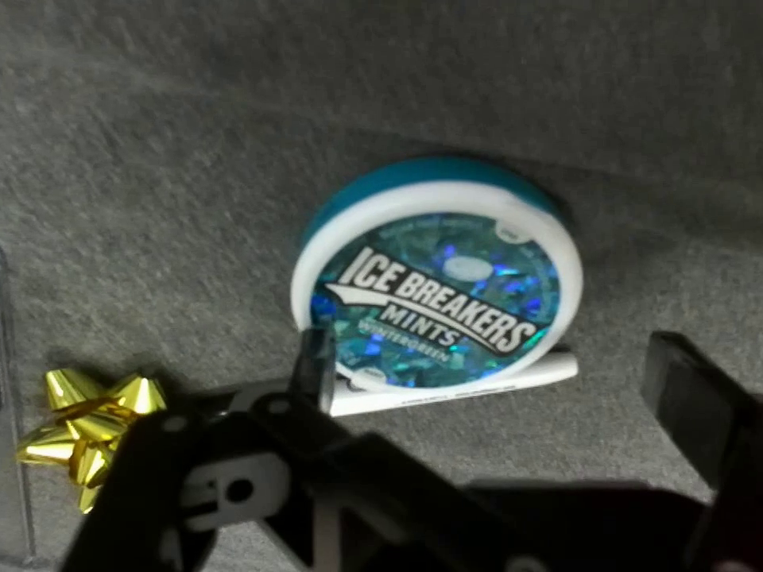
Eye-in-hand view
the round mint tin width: 7.6 cm
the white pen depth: 18.8 cm
